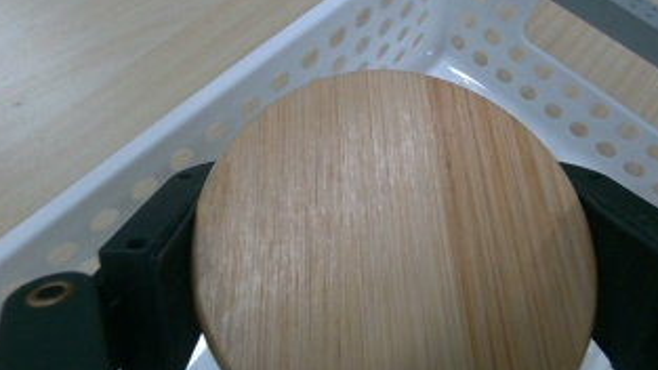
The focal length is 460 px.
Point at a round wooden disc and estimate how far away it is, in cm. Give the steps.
Position in the image: (396, 263)
Edges: (196, 241), (587, 237)
Apparent span = sqrt((587 - 196)^2 + (241 - 237)^2) = 391 px
True span ≈ 5.9 cm
Distance from the camera = focal length * true span / apparent span = 460 * 5.9 / 391 = 6.9 cm
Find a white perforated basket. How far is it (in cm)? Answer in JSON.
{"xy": [429, 13], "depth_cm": 21.2}
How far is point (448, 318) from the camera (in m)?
0.062
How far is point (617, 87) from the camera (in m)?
0.236
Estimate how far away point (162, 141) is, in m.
0.131
